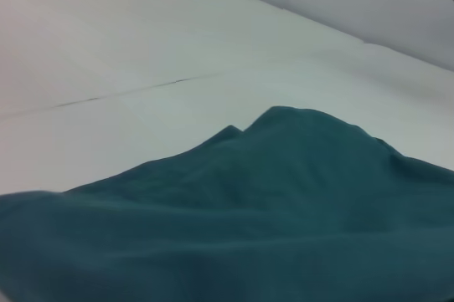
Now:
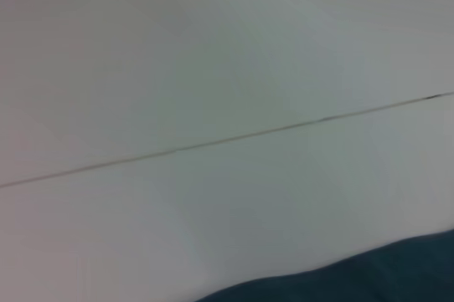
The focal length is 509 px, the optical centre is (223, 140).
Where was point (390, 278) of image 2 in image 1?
[137, 180]
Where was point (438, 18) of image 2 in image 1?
[186, 33]
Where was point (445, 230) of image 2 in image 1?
[178, 152]
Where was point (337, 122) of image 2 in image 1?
[102, 99]
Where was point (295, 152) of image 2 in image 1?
[67, 119]
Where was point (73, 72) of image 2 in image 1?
out of view
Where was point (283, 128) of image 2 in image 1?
[57, 106]
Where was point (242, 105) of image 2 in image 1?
[20, 93]
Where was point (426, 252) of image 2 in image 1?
[164, 164]
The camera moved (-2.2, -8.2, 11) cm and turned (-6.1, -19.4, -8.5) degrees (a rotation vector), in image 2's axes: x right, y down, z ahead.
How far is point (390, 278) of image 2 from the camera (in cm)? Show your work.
Match in image 1: (137, 180)
Lens distortion: small
Without the rotation = (137, 180) rotated by (6.1, 19.4, 8.5) degrees = (310, 125)
Parallax in y = 125 - 278 = -153 px
Pixels from centre = 125 - 140 = -15 px
Depth = (focal length * move down - pixels from centre * move ahead) / parallax = (509 * (-8.2) - (-15) * 11) / (-153) = (-4173.8 - (-165)) / (-153) = -4008.8 / (-153) = 26.2 cm
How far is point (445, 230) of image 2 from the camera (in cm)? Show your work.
Match in image 1: (178, 152)
Lens distortion: small
Without the rotation = (178, 152) rotated by (6.1, 19.4, 8.5) degrees = (356, 103)
Parallax in y = 103 - 230 = -127 px
Pixels from centre = 103 - 140 = -37 px
Depth = (focal length * move down - pixels from centre * move ahead) / parallax = (509 * (-8.2) - (-37) * 11) / (-127) = (-4173.8 - (-407)) / (-127) = -3766.8 / (-127) = 29.7 cm
